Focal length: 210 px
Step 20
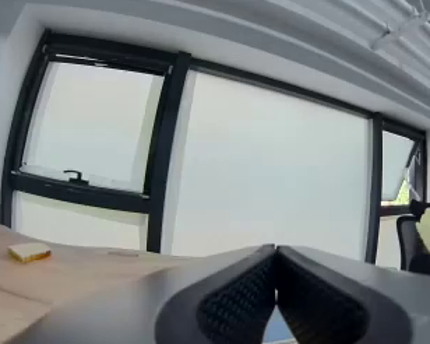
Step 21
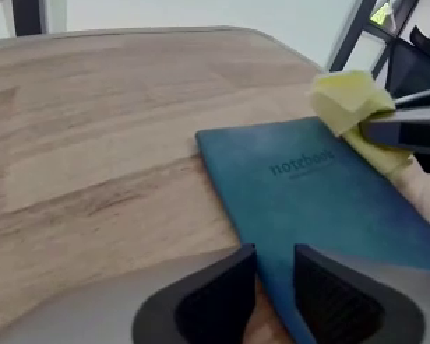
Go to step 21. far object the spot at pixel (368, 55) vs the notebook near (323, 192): The spot at pixel (368, 55)
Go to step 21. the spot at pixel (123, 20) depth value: 63 cm
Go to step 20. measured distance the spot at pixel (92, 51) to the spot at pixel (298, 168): 155 cm
